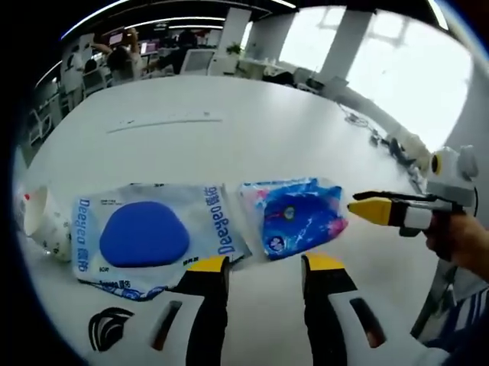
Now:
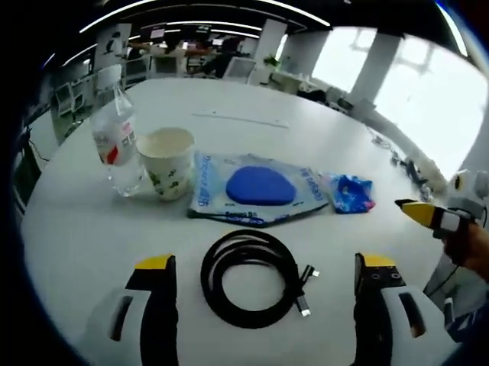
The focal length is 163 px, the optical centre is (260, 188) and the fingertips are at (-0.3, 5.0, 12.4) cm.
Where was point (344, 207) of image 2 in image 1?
[285, 245]
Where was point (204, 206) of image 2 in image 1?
[84, 271]
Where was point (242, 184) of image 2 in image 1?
[117, 236]
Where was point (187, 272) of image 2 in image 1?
out of view
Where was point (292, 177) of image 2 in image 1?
[188, 210]
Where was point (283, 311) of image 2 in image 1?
out of view
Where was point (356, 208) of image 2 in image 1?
[311, 240]
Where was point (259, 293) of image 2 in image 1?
out of view
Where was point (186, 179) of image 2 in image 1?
[64, 242]
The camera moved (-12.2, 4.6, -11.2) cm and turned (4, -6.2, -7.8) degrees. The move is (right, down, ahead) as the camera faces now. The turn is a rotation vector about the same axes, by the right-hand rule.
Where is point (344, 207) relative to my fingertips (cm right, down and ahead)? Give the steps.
Match in image 1: (285, 245)
Lens distortion: small
Without the rotation = (285, 245) rotated by (-4, 6.2, 7.8) degrees = (295, 264)
Shift in y = 264 - 207 = 57 px
Pixels from centre = 264 - 188 = 76 px
Depth = (focal length * move down - pixels from centre * move ahead) / shift = (163 * 4.6 - 76 * (-11.2)) / 57 = (749.8 - (-851.2)) / 57 = 1601 / 57 = 28.1 cm
Right of the camera ≈ 16.2 cm
Down from the camera ≈ 3.6 cm
Offset = (right, down, depth) - fingertips = (16.2, 3.6, 28.1) - (-0.3, 5.0, 12.4) = (16.5, -1.4, 15.7) cm
Between the fingers? no
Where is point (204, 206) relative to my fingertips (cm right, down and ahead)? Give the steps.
Match in image 1: (84, 271)
Lens distortion: too large to triangulate
Depth ≈ 20.1 cm
Right of the camera ≈ -7.2 cm
Down from the camera ≈ 2.4 cm
Offset = (right, down, depth) - fingertips = (-7.2, 2.4, 20.1) - (-0.3, 5.0, 12.4) = (-6.9, -2.6, 7.7) cm
Between the fingers? no
